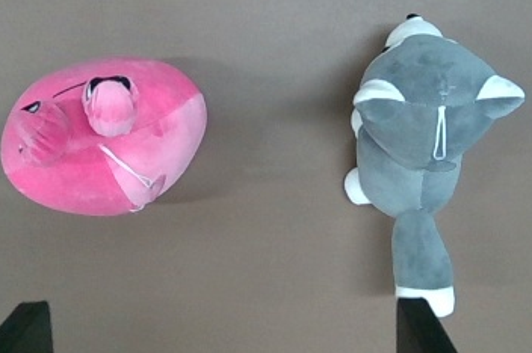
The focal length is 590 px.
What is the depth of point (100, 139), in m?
0.464
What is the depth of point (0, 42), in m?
0.615
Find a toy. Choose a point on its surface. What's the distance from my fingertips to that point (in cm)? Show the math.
Where the fingertips would meet: pixel (225, 310), depth ≈ 16.4 cm
Toy: pixel (103, 133), depth ≈ 44.0 cm
Forward = object depth - fingertip depth = 44.0 - 16.4 = 27.6 cm
Right of the fingertips ≈ -11.0 cm
Down from the fingertips ≈ -3.3 cm
Straight-line distance = √(forward² + right² + down²) = √(27.6² + (-11.0)² + (-3.3)²) = 29.9 cm
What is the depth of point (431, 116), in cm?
47.5
